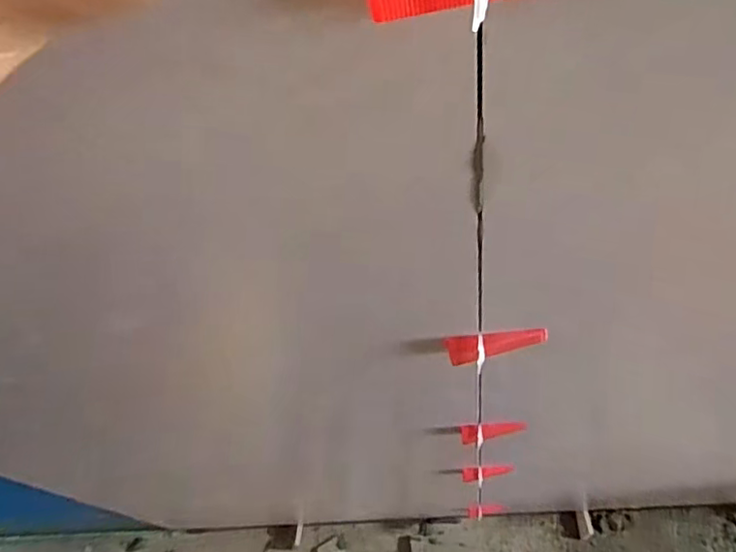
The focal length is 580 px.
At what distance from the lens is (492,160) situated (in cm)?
116.5

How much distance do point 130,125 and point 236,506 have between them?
0.730 m

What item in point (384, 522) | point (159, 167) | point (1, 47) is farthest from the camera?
point (384, 522)

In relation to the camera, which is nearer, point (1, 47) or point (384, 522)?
point (1, 47)

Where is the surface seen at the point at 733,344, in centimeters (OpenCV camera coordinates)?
(65.1, 12.2, 99.0)

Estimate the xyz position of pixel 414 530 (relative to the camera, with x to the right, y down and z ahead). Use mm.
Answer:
(95, 478, 1155)

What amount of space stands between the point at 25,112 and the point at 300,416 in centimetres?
71.2

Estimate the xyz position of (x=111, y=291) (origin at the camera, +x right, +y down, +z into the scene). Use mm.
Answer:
(-448, 22, 1100)

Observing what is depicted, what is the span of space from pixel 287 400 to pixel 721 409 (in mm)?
824

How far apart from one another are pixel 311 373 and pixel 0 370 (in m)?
0.512

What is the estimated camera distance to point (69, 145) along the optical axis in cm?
96.1

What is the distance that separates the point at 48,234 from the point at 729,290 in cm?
114.0

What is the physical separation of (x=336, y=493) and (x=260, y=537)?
0.159 metres

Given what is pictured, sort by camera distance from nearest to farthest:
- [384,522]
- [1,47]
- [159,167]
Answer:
1. [1,47]
2. [159,167]
3. [384,522]

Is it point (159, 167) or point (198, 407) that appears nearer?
point (159, 167)

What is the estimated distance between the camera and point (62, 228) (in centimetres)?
99.9

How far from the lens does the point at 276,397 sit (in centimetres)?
121.4

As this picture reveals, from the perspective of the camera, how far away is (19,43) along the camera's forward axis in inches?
5.31

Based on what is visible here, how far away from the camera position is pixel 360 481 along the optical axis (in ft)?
3.932

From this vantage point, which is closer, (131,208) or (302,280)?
(131,208)

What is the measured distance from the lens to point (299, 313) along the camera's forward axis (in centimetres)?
121.7

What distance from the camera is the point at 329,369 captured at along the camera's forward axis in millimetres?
1222

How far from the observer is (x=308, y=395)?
4.007 ft
